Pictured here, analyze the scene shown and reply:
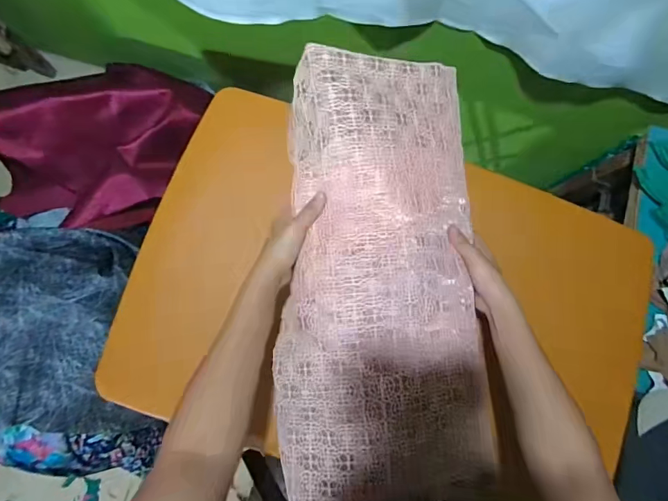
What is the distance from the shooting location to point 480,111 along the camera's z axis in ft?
3.28

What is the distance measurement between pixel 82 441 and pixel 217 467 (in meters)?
0.49

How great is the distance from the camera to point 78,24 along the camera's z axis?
4.182ft

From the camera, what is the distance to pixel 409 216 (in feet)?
1.51

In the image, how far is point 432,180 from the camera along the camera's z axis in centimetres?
48.5

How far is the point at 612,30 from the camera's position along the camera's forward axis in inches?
23.78

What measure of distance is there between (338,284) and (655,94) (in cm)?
75.9

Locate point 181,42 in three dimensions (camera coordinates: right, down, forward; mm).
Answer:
(-387, -538, 1087)

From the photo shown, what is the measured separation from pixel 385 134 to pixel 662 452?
0.75m

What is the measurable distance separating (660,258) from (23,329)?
1.12m

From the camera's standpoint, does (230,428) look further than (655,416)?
No

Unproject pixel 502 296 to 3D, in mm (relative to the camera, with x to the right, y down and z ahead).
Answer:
(208, 57, 466)

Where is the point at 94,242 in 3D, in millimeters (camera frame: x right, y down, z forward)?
(-459, -15, 827)

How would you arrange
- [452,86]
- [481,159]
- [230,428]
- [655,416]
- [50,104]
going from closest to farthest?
[230,428]
[452,86]
[655,416]
[50,104]
[481,159]

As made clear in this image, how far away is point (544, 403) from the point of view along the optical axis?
15.49 inches

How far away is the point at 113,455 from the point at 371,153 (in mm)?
711

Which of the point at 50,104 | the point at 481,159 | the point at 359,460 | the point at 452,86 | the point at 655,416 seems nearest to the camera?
the point at 359,460

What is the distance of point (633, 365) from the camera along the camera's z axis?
0.57 meters

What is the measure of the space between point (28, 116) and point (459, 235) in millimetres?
1066

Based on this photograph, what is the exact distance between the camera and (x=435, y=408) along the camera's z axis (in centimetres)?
44.2

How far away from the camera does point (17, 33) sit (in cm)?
121.6

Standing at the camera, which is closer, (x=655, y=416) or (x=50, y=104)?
(x=655, y=416)
